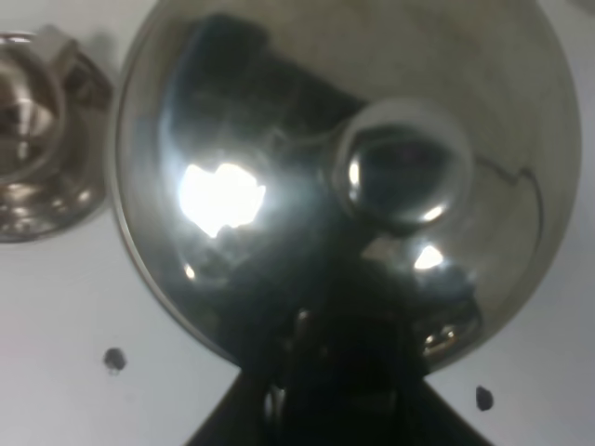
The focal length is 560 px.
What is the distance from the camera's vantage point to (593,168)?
29.3cm

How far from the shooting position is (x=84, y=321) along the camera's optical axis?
9.66 inches

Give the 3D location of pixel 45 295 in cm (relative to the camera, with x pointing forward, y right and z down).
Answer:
(24.5, -10.9, 3.0)

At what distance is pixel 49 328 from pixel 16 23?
143 mm

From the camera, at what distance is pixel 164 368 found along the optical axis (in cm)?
24.7

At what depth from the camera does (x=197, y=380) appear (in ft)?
0.81

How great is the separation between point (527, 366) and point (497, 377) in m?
0.02

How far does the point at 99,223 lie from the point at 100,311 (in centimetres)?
3.9

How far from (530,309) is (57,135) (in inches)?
9.13

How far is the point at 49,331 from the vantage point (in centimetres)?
24.3

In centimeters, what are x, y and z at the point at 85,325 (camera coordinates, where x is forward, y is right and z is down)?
(24.5, -9.1, 4.3)

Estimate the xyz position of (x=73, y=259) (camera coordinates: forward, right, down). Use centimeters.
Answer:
(24.9, -9.8, 1.4)

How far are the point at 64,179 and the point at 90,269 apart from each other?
0.134 feet

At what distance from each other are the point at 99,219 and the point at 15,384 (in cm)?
7.7

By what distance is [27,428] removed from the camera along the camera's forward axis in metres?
0.23

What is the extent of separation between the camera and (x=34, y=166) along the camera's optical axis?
23.3cm

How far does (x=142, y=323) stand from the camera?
0.815ft

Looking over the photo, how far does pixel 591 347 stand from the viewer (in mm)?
276
